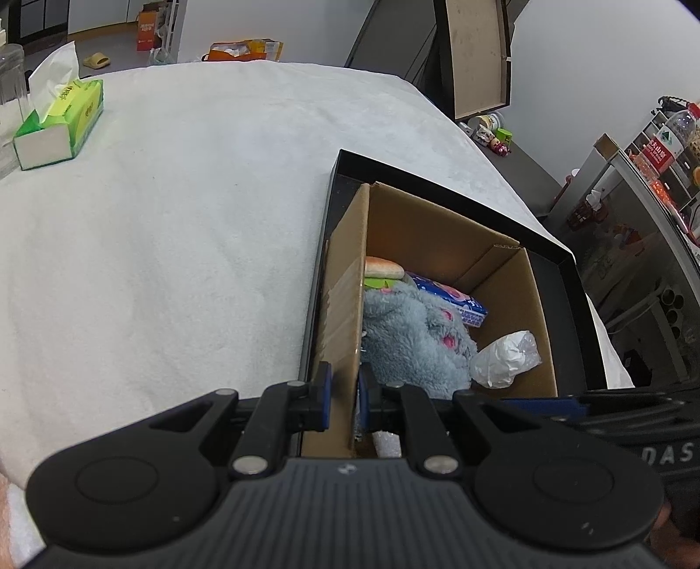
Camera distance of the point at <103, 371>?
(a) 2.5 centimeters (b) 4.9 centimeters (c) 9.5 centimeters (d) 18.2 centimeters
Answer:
d
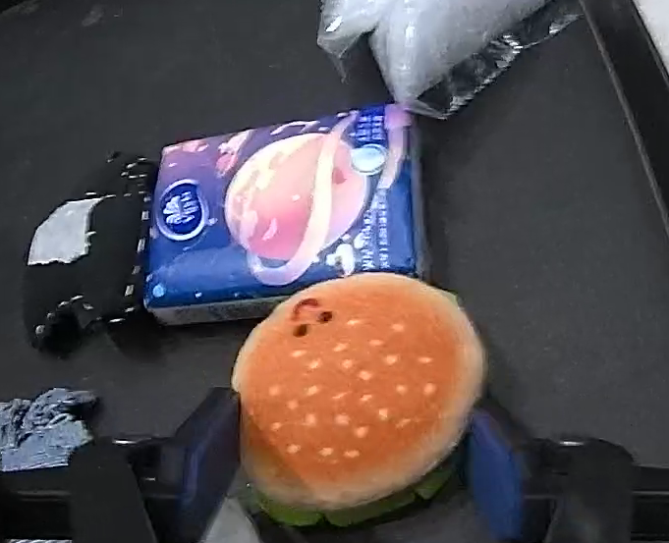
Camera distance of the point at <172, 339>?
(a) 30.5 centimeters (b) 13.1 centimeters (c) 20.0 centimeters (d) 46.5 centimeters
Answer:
c
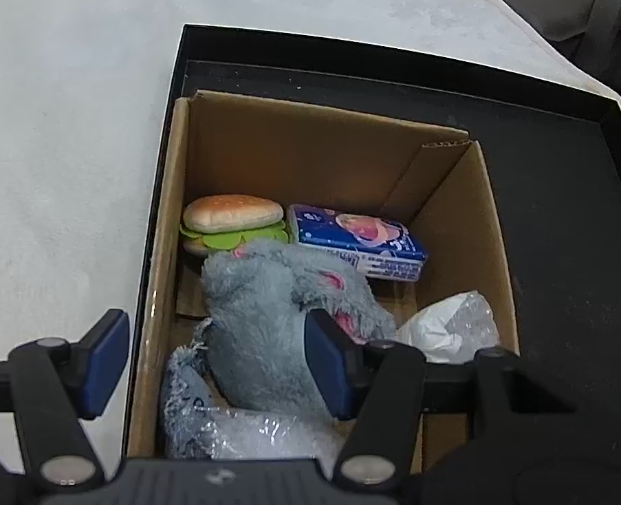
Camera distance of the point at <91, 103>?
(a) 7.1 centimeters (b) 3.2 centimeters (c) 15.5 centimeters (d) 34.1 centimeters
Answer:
d
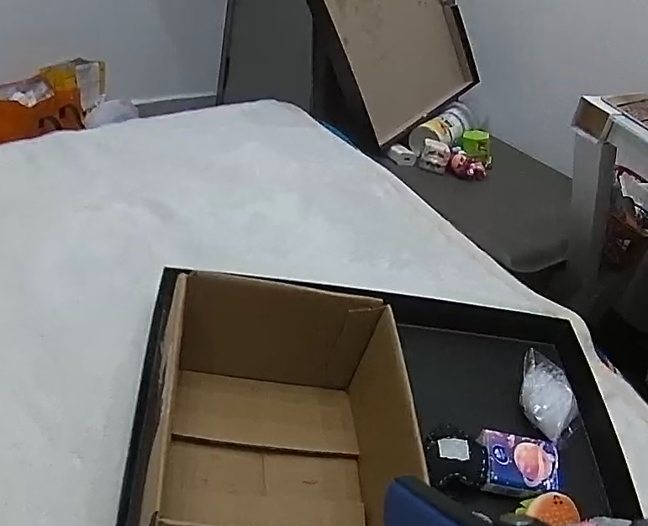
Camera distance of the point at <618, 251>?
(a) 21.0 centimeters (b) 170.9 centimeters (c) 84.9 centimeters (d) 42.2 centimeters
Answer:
c
